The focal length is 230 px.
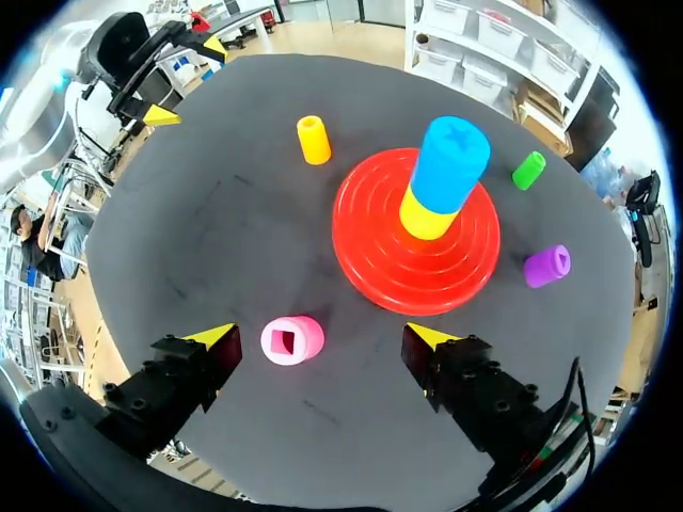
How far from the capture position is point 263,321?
7.98 inches

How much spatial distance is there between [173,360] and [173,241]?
250 millimetres

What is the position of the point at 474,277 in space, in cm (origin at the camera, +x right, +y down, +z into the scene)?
(12.3, 2.4, 16.3)

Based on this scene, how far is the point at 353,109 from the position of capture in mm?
269

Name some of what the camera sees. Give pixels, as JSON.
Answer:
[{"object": "pink cylinder", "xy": [292, 341]}]

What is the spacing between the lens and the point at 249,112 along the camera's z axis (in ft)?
0.996

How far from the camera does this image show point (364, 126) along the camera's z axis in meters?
0.256

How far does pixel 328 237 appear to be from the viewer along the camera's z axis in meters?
0.218

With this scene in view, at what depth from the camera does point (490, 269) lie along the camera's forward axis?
0.535 feet

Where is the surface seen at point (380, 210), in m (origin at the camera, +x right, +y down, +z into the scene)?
(0.045, -0.034, 0.193)

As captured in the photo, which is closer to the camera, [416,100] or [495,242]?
[495,242]

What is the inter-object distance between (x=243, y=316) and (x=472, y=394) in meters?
0.207

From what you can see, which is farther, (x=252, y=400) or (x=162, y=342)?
(x=252, y=400)

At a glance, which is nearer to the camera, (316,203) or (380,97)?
(316,203)

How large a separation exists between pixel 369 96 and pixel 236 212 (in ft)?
0.822

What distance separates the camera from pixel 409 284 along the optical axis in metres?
0.171

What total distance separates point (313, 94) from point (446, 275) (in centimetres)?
31.7

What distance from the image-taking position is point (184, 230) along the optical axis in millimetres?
251
